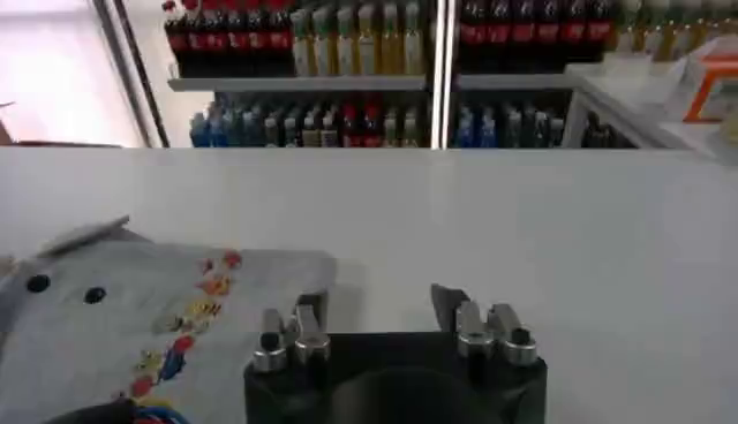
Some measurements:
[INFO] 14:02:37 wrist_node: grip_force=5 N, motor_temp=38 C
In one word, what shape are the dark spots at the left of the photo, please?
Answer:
Round
Could you work out the distance between the spot at (196, 32) and the point near (138, 323)?
Answer:
Around 1.24m.
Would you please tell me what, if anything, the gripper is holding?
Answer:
Nothing; it's empty.
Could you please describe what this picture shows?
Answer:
A black two-fingered gripper is over a white table with a pale grey printed cloth on its left side, and shelves of bottled drinks stand in the background.
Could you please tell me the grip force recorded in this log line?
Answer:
The recorded grip force is 5 N.
